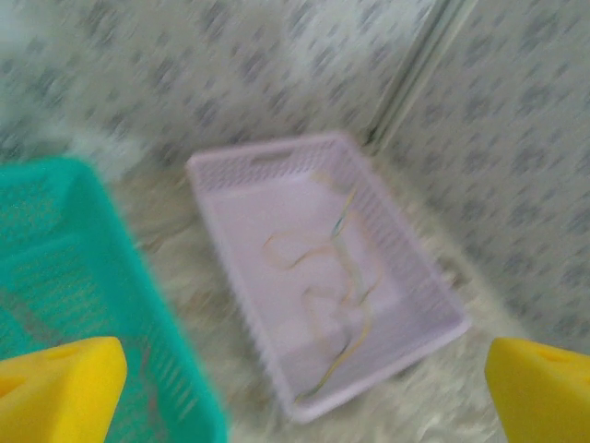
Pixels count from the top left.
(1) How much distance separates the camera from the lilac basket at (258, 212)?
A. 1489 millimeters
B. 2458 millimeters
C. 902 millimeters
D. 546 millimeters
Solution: D
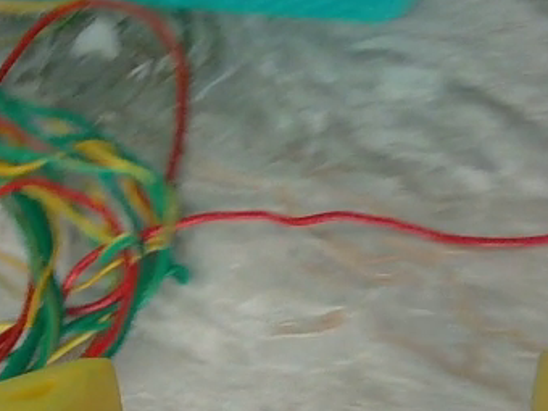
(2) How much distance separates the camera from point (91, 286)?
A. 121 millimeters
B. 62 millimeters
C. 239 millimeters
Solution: C
